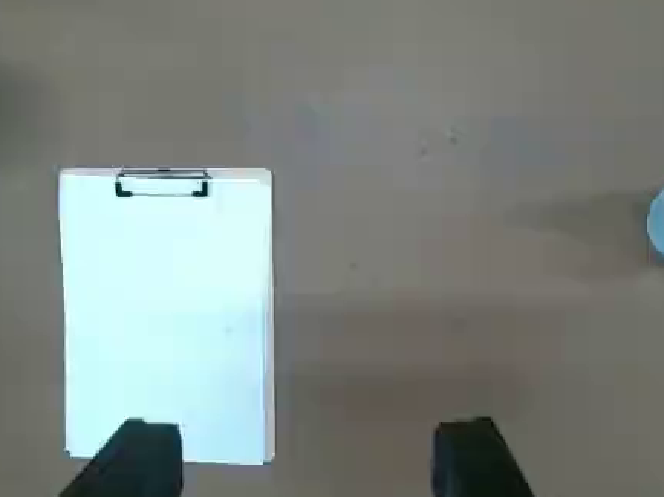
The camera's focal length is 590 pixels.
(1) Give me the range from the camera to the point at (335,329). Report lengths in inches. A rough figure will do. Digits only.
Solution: 24
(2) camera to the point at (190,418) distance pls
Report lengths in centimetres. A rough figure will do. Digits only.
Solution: 63
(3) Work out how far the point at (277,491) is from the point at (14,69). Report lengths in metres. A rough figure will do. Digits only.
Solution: 0.52
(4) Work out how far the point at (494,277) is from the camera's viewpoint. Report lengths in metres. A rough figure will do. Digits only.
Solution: 0.60
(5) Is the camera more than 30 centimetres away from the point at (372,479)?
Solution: Yes.
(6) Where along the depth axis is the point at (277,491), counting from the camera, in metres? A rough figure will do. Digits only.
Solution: 0.64
